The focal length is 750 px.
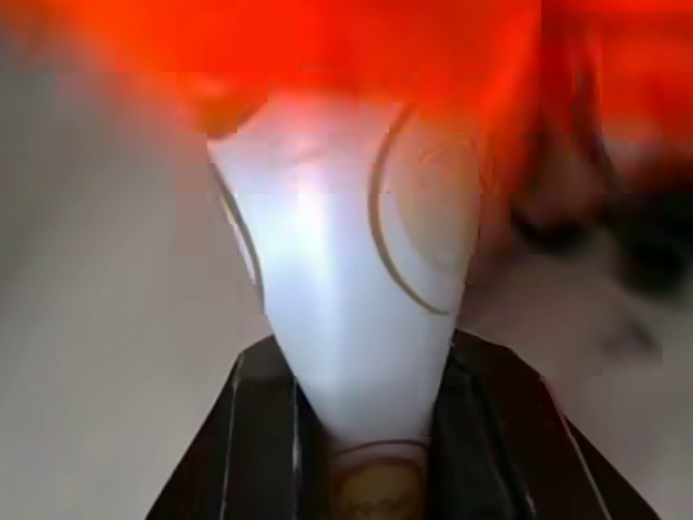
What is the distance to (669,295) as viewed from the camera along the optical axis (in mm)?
120

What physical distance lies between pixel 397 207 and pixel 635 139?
7.7cm

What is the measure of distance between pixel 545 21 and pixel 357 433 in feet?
0.252

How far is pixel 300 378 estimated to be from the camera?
0.068m

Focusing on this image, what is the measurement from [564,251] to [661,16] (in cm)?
3.8

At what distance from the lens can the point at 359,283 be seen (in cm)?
6.3

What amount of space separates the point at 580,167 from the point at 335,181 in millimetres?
78

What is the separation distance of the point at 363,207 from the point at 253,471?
0.024m

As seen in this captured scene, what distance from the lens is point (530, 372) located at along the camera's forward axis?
0.244ft

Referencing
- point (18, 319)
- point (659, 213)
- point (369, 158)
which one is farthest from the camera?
point (18, 319)

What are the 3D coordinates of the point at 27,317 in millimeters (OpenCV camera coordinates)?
(-80, 15, 183)

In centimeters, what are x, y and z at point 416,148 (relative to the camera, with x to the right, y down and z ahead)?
(0.6, -0.9, 6.1)

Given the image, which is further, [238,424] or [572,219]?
[572,219]

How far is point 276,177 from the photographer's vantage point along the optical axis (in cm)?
6.2

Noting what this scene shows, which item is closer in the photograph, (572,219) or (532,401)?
(532,401)

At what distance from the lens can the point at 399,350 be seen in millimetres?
65

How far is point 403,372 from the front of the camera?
0.066 metres

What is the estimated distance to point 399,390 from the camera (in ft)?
0.219

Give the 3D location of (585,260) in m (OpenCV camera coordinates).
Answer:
(0.039, 0.000, 0.126)

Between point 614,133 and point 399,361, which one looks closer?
point 399,361

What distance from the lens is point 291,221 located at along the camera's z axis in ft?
0.206

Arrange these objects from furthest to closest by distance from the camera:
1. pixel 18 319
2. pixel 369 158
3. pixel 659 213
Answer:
pixel 18 319, pixel 659 213, pixel 369 158
